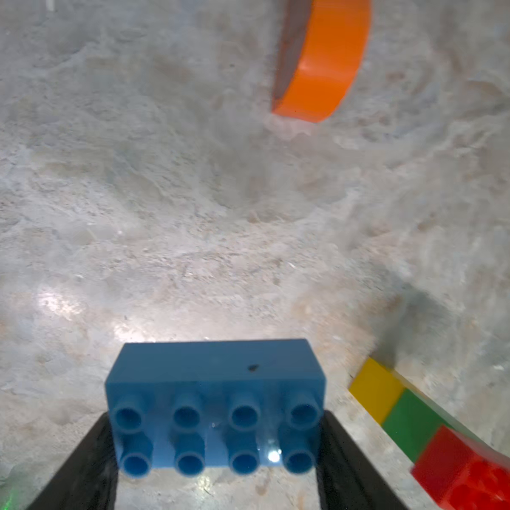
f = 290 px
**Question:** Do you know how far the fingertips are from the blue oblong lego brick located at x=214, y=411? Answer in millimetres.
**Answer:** Close to 17 mm.

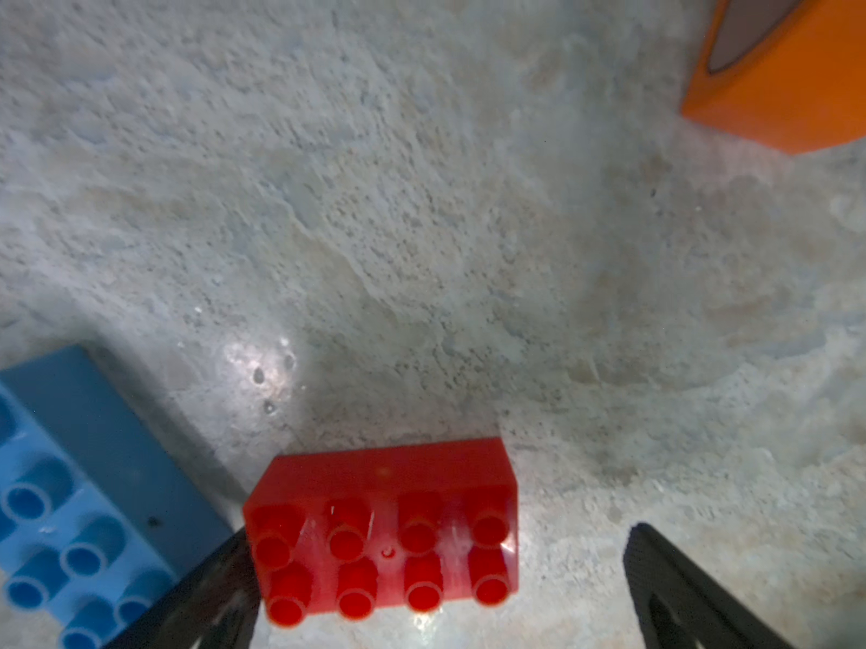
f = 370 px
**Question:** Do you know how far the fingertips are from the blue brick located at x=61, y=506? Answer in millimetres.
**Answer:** Close to 88 mm.

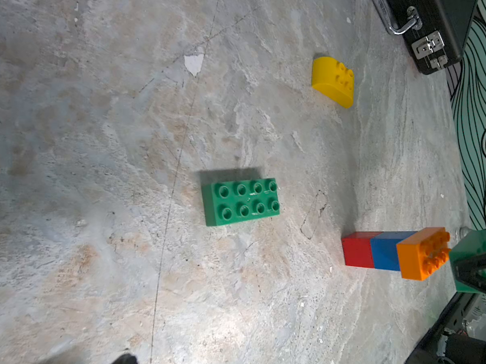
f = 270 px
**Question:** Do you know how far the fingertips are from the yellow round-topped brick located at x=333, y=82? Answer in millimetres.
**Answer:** Close to 289 mm.

